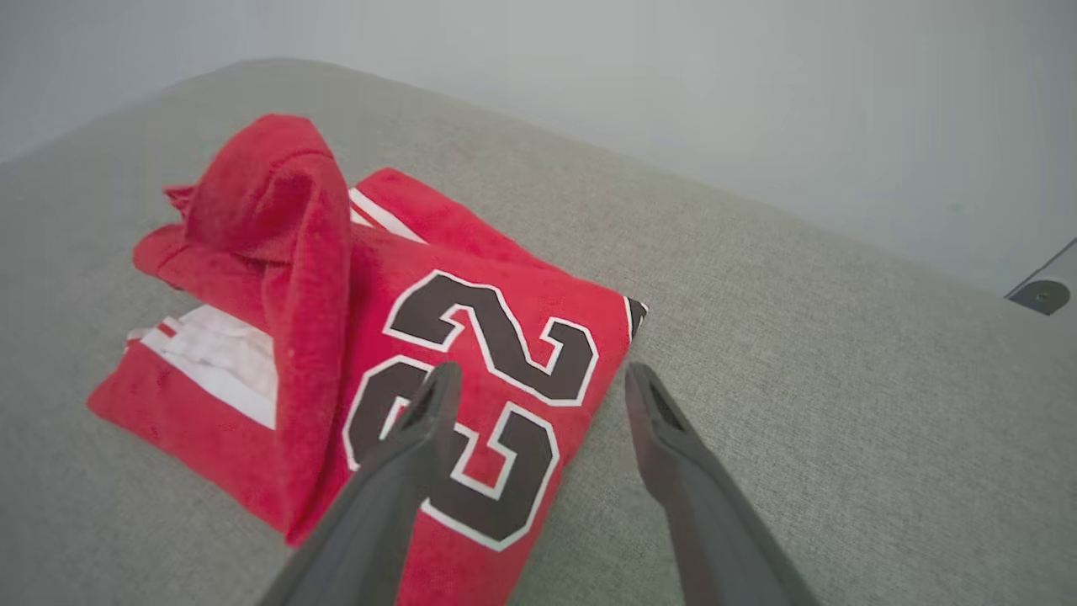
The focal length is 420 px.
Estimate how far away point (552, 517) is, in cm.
16.1
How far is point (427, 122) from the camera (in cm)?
36.4
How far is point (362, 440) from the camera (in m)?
0.147
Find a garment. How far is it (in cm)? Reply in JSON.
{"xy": [293, 411], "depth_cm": 14.3}
